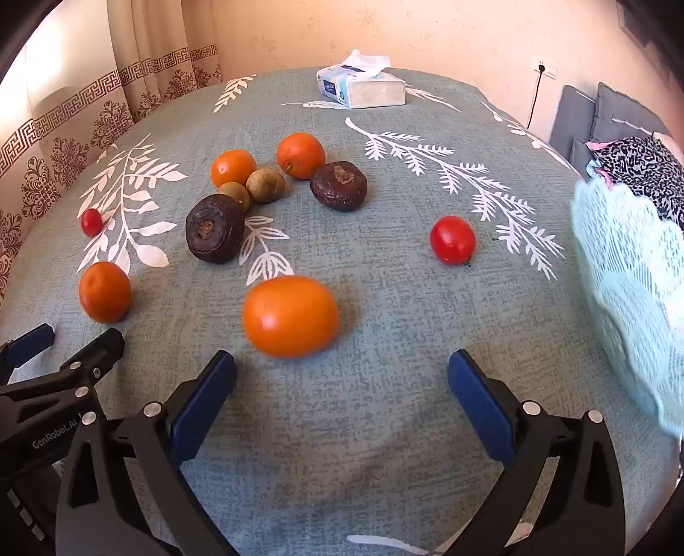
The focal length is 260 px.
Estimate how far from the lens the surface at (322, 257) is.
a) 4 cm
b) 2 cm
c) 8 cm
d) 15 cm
d
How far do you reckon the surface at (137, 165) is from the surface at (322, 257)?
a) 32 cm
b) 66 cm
a
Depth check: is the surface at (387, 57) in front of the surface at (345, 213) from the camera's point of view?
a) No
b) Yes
a
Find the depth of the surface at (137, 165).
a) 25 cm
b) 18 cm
a
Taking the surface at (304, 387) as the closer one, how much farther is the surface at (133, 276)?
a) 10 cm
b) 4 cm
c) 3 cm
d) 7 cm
b
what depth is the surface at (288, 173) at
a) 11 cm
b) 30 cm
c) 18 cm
c
